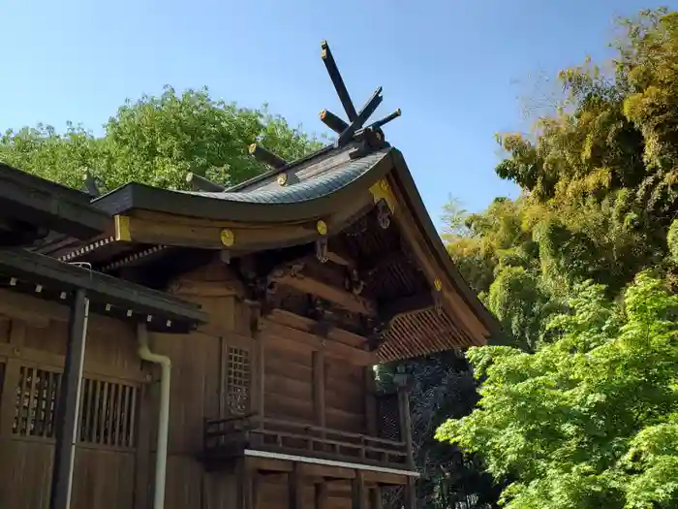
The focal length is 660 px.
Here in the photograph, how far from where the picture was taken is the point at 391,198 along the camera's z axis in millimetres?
9344

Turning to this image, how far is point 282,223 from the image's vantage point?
288 inches

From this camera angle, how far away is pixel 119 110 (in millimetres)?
28281

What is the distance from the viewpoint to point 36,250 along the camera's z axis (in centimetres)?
648

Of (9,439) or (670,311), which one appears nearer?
(9,439)

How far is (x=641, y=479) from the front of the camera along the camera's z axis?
7.37 meters

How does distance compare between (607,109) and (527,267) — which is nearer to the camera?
(607,109)

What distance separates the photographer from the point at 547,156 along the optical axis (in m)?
20.4

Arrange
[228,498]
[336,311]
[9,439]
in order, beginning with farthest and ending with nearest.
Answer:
[336,311] → [228,498] → [9,439]

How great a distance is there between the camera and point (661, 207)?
17.1m

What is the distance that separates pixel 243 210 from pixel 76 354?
89.4 inches

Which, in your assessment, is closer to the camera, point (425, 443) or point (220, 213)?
point (220, 213)

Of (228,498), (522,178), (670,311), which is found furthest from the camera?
(522,178)

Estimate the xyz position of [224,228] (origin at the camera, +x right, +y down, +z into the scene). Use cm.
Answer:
(-114, -26, 659)

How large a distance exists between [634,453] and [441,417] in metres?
16.8

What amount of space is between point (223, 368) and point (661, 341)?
18.7 ft

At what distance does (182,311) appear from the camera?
6.34m

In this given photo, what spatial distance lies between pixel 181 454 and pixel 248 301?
2.11 m

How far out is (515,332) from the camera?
20.3 metres

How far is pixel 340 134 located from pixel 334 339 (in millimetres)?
3179

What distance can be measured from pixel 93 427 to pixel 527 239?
60.4 ft

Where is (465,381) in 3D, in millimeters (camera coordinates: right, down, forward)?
(4741, 4759, 24859)

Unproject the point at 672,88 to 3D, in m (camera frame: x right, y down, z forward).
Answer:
(8.49, -4.21, 16.86)
